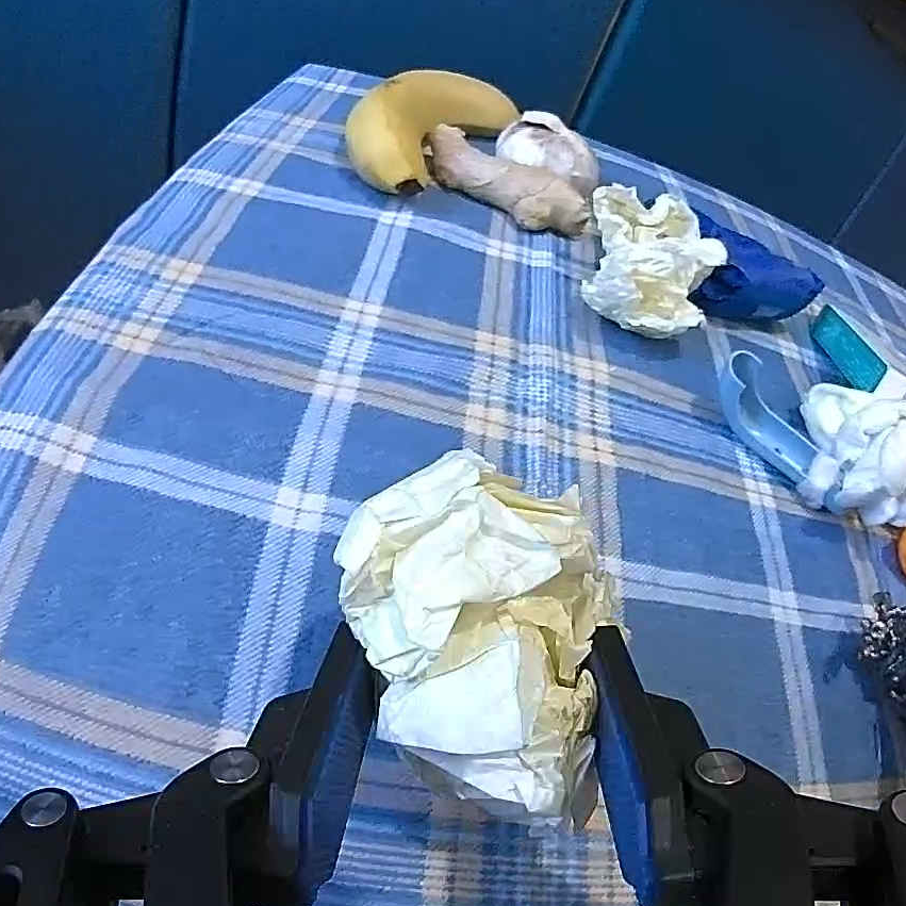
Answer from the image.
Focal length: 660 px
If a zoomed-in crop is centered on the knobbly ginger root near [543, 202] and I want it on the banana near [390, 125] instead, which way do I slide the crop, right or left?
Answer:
Left
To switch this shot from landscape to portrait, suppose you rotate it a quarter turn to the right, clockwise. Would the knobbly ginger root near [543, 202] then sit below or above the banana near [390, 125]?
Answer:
Below
